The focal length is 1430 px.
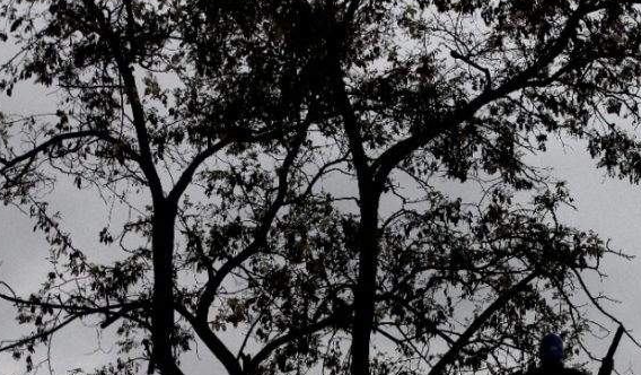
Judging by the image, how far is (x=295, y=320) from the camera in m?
14.0

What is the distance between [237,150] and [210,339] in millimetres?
1871

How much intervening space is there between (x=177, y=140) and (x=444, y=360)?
419 cm

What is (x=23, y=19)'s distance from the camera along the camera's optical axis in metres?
13.9

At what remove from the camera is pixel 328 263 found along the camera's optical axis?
14.2m

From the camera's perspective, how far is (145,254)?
1426 centimetres

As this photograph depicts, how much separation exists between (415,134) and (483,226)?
1.37 m

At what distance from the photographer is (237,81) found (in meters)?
13.8

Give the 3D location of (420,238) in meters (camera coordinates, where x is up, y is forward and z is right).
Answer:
(-0.51, 14.15, 0.99)

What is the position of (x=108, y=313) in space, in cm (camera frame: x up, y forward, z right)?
(-117, 1324, -196)

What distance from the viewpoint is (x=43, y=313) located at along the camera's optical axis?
44.7 feet

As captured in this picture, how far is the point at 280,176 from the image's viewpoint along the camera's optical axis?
13937 mm

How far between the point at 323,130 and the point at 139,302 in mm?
2422

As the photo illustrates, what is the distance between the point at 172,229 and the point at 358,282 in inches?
71.9

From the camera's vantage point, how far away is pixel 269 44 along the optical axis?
533 inches

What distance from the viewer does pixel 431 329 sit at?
45.0 feet

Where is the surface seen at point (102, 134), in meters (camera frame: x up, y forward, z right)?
(0.50, 13.65, -2.08)

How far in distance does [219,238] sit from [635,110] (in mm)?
4242
